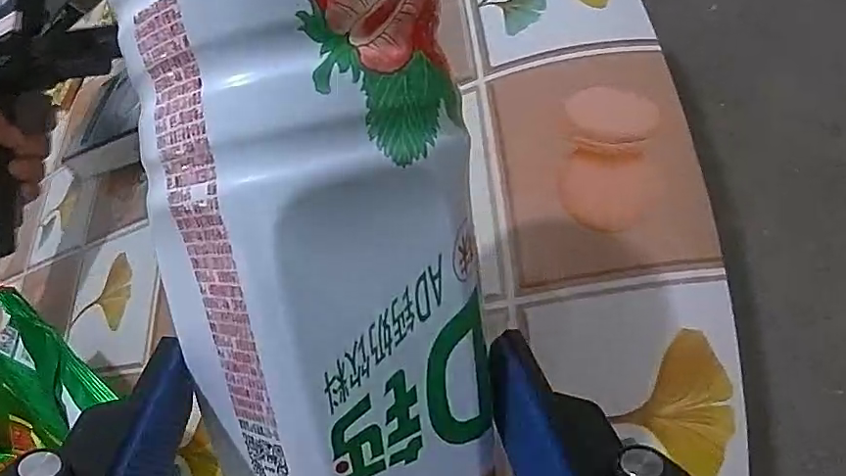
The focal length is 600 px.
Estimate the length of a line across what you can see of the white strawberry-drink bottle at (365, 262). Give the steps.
Actual size ≈ 5.3 cm
Endpoints: (166, 298), (475, 243)
Apparent size = sqrt((475 - 166)^2 + (298 - 243)^2) = 314 px
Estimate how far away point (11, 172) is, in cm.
33.4
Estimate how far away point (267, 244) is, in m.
0.087
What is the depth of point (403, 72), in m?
0.091
